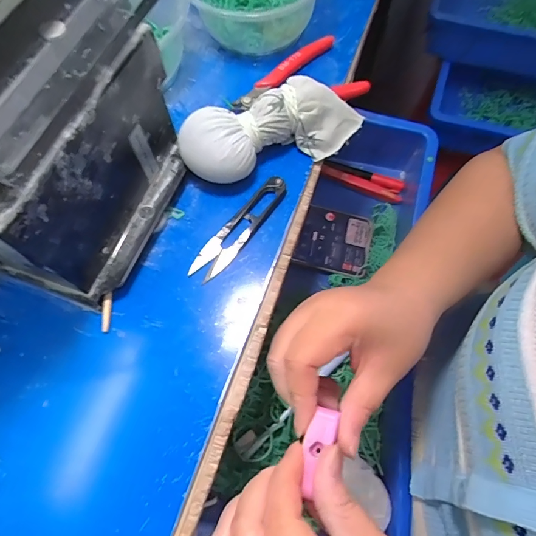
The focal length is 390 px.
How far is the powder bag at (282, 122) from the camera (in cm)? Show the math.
Edges: (183, 161), (348, 104)
Real span ≈ 14.2 cm
Apparent span = √((348 - 183)² + (161 - 104)²) = 175 px
Distance from the camera = focal length · real span / apparent span = 390 · 14.2 / 175 = 31.6 cm
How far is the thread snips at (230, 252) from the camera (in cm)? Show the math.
Edges: (280, 177), (189, 276)
Real span ≈ 10.4 cm
Apparent span = √((280 - 189)² + (276 - 177)²) = 134 px
Distance from the camera = focal length · real span / apparent span = 390 · 10.4 / 134 = 30.3 cm
